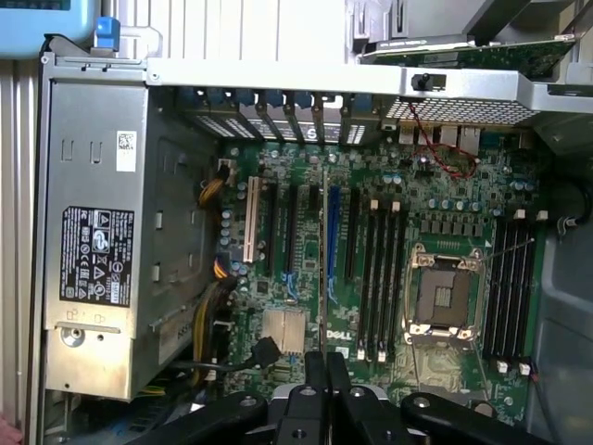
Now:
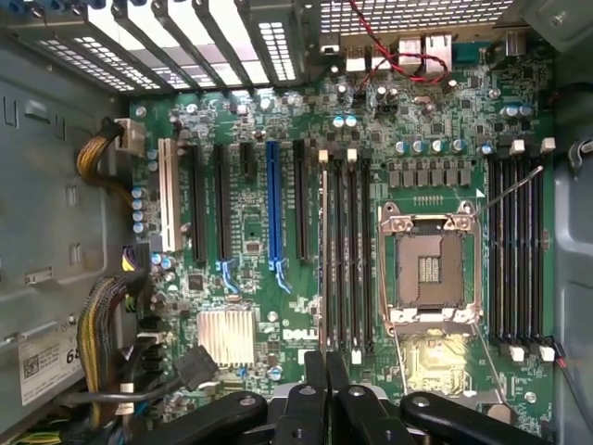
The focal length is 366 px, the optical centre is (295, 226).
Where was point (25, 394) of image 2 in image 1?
[160, 357]
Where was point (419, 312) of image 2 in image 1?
[431, 328]
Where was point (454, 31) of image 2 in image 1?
[482, 127]
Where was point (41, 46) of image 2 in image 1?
[194, 117]
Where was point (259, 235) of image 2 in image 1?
[316, 257]
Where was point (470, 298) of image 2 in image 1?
[471, 321]
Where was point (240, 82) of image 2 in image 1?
[316, 140]
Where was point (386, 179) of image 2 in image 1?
[418, 225]
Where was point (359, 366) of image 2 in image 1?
[382, 364]
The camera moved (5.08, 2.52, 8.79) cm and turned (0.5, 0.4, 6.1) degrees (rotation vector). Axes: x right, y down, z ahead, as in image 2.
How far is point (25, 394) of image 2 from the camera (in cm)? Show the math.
Match in image 1: (160, 357)
Lens distortion: small
Corrected for the turn = (160, 357) rotated by (-0.5, -0.4, -6.1) degrees = (172, 375)
Parallax in x = 172 - 25 = 147 px
Pixels from centre = 172 - 295 = -123 px
Depth = (focal length · move right - pixels from centre · move ahead) / parallax = (366 · 5.08 - (-123) · 8.79) / 147 = (1859.28 - (-1081.17)) / 147 = 2940.45 / 147 = 20.0 cm
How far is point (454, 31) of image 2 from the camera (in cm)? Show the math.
Match in image 1: (482, 127)
Lens distortion: small
Corrected for the turn = (482, 127) rotated by (-0.5, -0.4, -6.1) degrees = (467, 112)
Parallax in y = 112 - 31 = 81 px
Pixels from centre = 112 - 226 = -114 px
Depth = (focal length · move down - pixels from centre · move ahead) / parallax = (366 · 2.52 - (-114) · 8.79) / 81 = (922.32 - (-1002.06)) / 81 = 1924.38 / 81 = 23.8 cm
